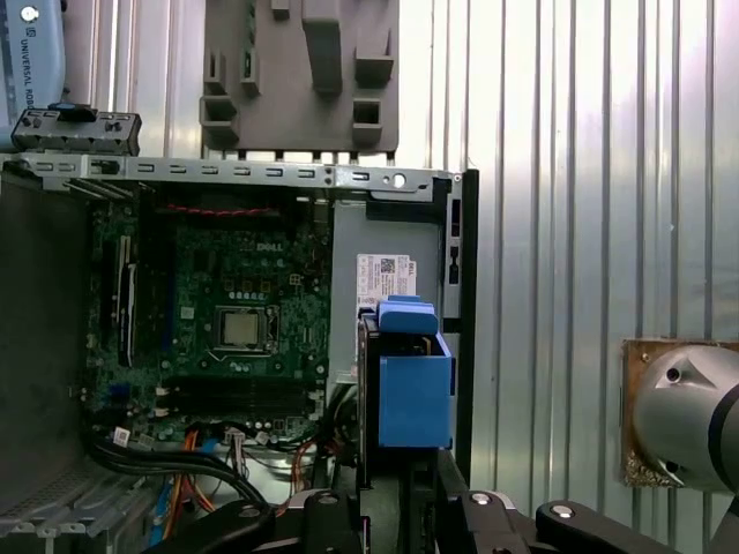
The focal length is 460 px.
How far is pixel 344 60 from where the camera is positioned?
48.6 centimetres

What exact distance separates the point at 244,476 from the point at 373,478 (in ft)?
1.08

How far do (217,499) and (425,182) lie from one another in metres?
0.39

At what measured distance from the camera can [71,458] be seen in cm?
43.9

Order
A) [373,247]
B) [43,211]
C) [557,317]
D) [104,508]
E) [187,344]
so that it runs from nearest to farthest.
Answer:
[373,247] → [104,508] → [43,211] → [187,344] → [557,317]

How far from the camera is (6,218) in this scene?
333mm

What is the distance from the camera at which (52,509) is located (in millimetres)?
349

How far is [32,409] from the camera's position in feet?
1.25

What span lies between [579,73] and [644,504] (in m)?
0.48

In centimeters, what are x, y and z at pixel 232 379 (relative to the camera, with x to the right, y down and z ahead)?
(-13.8, 9.7, 45.8)

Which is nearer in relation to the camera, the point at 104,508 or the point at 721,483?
the point at 104,508

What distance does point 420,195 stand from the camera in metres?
0.32

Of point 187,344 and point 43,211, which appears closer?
point 43,211

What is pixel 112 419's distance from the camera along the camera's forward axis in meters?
0.45

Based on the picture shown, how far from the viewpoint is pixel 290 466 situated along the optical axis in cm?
45.7

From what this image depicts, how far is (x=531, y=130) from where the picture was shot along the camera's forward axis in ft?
1.64

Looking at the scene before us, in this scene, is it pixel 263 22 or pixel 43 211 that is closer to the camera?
pixel 43 211

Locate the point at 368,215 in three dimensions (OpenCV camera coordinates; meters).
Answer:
(-0.001, -0.049, 0.329)

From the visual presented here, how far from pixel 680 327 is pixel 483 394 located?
23.4 centimetres

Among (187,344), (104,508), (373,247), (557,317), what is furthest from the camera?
(557,317)

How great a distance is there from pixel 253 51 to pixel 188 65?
0.264ft

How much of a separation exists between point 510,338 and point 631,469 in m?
0.19

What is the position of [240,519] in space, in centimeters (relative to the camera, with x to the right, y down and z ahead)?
(-2.8, 5.2, 9.9)
